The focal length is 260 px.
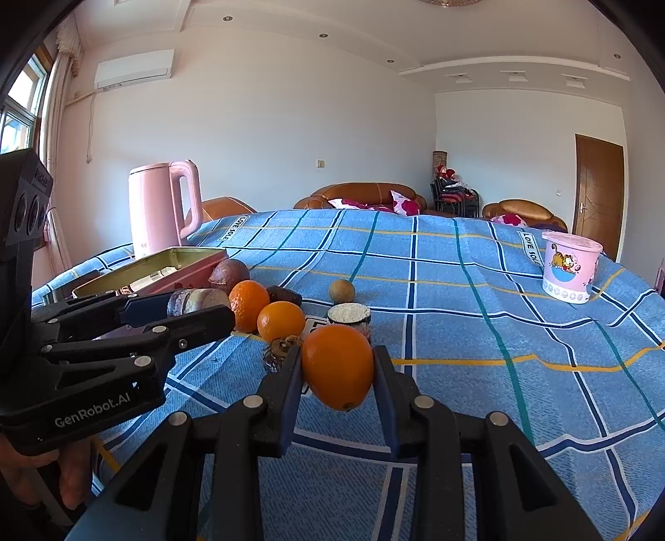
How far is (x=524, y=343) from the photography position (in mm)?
162

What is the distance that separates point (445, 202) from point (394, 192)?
42.08 inches

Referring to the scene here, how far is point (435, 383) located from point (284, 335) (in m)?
0.115

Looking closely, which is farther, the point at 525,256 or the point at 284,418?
the point at 525,256

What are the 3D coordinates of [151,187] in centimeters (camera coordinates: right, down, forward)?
(-38.2, -20.4, 39.7)

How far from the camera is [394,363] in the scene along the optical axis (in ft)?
0.582

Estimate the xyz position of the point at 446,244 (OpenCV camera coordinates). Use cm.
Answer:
(19.0, -7.1, 40.4)

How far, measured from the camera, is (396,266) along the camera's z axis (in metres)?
0.358

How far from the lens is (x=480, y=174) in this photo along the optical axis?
11.239 ft

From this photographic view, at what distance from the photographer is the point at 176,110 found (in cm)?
159.9

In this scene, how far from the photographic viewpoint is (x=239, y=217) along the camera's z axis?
0.568 metres

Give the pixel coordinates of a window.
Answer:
(21, 112)

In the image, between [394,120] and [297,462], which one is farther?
[394,120]

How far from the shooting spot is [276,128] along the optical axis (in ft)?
7.471

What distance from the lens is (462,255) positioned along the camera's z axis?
0.381 m

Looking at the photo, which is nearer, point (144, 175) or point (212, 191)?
point (144, 175)

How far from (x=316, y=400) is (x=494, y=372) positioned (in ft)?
0.408

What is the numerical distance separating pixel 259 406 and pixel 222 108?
274.1 cm
